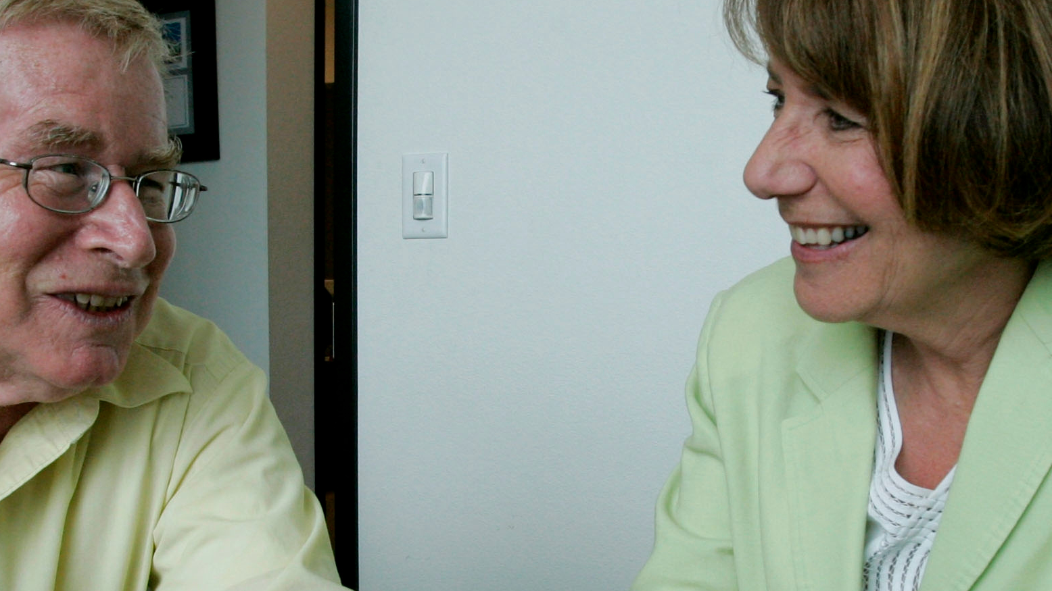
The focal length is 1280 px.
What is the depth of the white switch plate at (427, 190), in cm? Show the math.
Edges: (424, 153), (424, 238)
True size: about 15.9 cm
Size in pixels = 238 - 153 = 85 px
Depth = focal length * true size / size in pixels = 1280 * 15.9 / 85 = 239.4 cm
